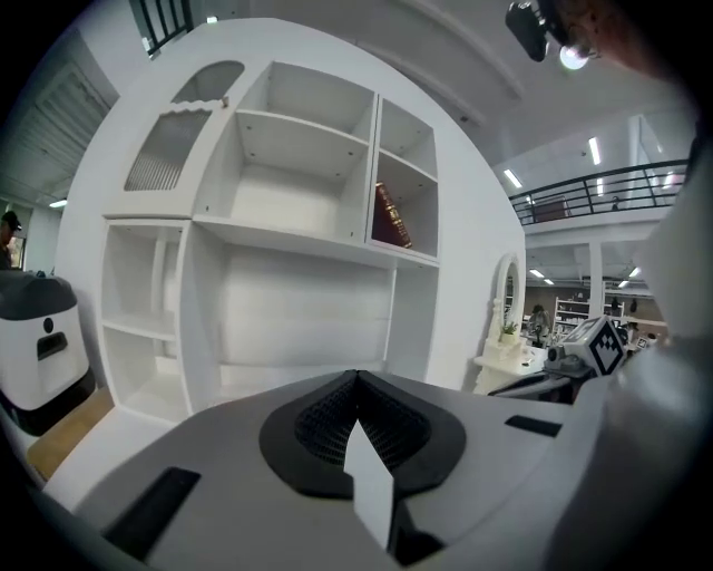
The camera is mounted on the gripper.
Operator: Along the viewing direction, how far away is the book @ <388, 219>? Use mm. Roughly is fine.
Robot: 487
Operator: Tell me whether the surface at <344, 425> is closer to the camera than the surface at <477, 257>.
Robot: yes
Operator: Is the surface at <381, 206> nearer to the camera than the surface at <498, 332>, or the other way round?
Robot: surface at <381, 206>
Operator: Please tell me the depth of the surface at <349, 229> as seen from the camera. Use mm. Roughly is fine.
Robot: 491
